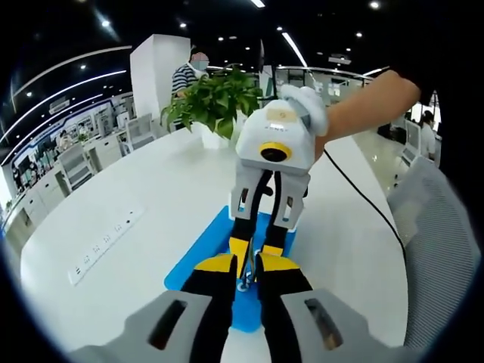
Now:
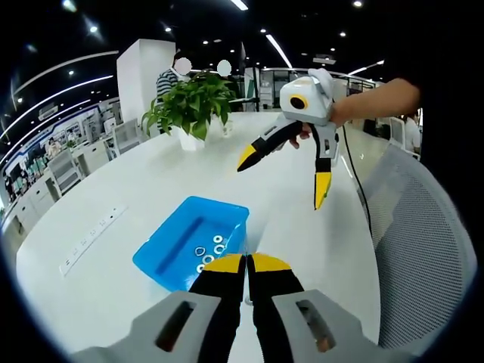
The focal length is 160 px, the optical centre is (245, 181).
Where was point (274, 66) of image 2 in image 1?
[289, 64]
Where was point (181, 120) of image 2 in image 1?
[207, 116]
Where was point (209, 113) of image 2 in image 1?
[235, 110]
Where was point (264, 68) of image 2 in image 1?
[279, 66]
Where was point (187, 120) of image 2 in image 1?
[212, 117]
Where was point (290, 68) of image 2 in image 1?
[305, 67]
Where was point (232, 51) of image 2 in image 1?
[247, 48]
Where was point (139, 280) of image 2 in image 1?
hidden
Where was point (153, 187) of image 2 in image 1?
[175, 189]
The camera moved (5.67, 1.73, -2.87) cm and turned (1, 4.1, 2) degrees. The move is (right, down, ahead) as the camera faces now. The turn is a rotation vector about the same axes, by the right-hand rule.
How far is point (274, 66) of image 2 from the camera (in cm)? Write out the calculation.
In image 1: (289, 64)
Lens distortion: too large to triangulate
Depth by eye ≈ 489.7 cm
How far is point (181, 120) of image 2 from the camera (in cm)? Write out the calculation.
In image 1: (207, 116)
Lens distortion: too large to triangulate
Depth by eye ≈ 51.0 cm
